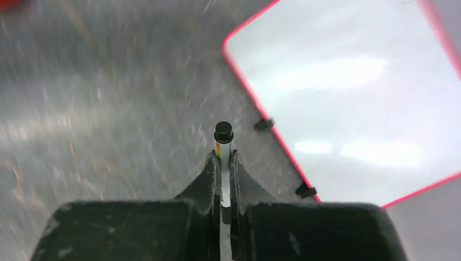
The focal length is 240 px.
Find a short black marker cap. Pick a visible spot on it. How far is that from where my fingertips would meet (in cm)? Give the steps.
Where the fingertips would meet: at (226, 157), depth ≈ 15.0 cm
Short black marker cap: at (223, 130), depth ≈ 12.4 cm
Forward = object depth − fingertip depth = 12.4 − 15.0 = -2.6 cm
Right of the fingertips ≈ -0.2 cm
Down from the fingertips ≈ -1.7 cm
Distance = √(forward² + right² + down²) = √((-2.6)² + (-0.2)² + (-1.7)²) = 3.1 cm
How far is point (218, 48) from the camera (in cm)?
43.2
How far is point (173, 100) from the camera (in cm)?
38.4
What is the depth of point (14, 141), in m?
0.295
